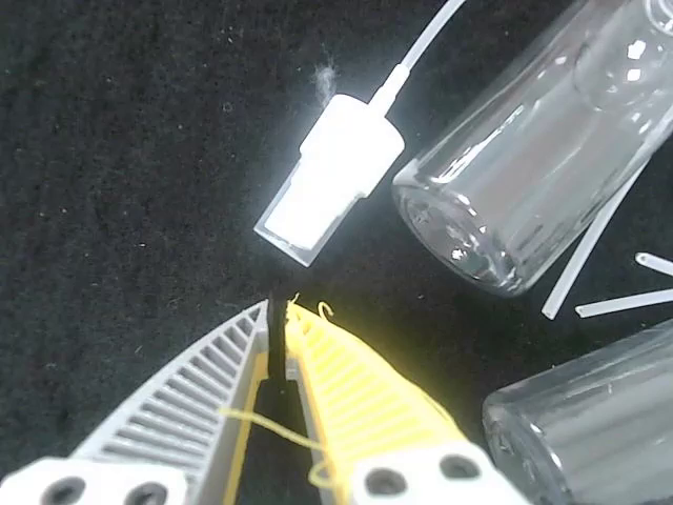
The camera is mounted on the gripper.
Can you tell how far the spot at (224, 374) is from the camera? 0.10 m
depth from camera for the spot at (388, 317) 0.14 m
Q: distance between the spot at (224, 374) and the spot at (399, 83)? 0.10 m
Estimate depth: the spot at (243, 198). 0.14 m
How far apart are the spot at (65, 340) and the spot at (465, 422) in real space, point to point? 0.11 m
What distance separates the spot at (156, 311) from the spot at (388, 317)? 0.07 m
